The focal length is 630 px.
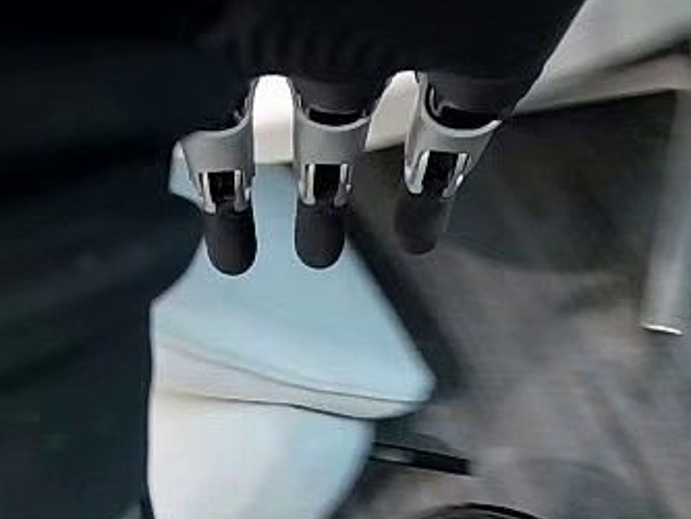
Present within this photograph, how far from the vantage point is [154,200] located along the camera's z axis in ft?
0.197

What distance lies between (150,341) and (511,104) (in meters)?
0.079

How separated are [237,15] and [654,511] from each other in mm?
648

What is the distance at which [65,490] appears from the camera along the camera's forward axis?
0.202ft

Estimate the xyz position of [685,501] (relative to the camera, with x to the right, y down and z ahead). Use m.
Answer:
(0.298, 0.214, 0.572)

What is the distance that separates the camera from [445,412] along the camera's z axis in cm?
74.7

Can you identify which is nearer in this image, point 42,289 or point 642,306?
point 42,289

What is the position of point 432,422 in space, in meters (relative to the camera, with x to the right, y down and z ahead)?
(0.103, 0.196, 0.754)

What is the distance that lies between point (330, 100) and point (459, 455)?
672 millimetres

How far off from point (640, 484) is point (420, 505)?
24.4 cm

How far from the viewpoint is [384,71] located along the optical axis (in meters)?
0.079

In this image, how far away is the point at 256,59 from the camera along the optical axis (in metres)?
0.070

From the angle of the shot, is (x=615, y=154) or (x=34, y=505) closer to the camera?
(x=34, y=505)

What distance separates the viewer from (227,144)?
0.425ft

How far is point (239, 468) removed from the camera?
0.485 m

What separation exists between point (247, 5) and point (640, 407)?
0.646 metres

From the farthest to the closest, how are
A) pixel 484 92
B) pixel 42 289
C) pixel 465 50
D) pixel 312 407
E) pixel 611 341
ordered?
pixel 611 341 → pixel 312 407 → pixel 484 92 → pixel 465 50 → pixel 42 289

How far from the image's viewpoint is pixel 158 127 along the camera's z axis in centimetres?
5.8

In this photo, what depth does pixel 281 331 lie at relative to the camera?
473 mm

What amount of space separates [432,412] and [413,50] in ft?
2.365

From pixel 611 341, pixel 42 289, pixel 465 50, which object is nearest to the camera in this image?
pixel 42 289

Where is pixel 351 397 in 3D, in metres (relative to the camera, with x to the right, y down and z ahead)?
(0.004, 0.117, 0.526)

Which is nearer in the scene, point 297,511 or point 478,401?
point 297,511
